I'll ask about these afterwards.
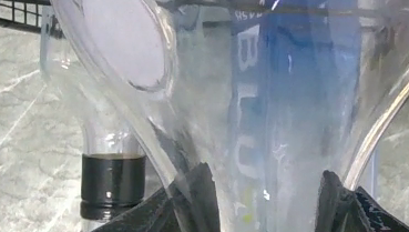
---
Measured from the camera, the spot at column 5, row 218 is 30.2 centimeters away.
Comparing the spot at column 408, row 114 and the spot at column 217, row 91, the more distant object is the spot at column 408, row 114.
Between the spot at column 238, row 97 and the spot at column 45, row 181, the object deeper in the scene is the spot at column 45, row 181.
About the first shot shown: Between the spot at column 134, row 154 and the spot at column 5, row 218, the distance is 11.5 centimeters.
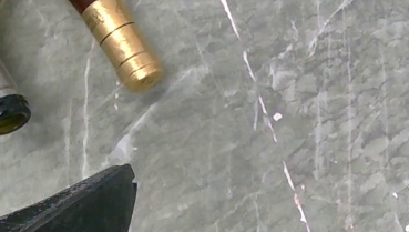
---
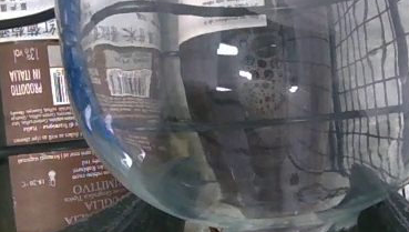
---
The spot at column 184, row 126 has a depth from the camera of 9.6 centimeters.
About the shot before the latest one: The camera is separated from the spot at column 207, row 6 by 41.7 centimeters.
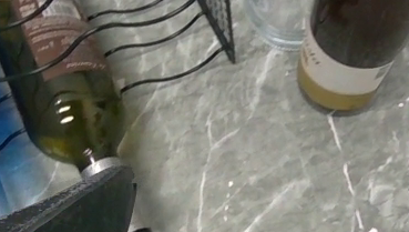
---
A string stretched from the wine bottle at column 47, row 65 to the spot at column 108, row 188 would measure 24.5 centimeters.
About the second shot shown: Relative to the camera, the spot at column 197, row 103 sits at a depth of 38.5 centimeters.
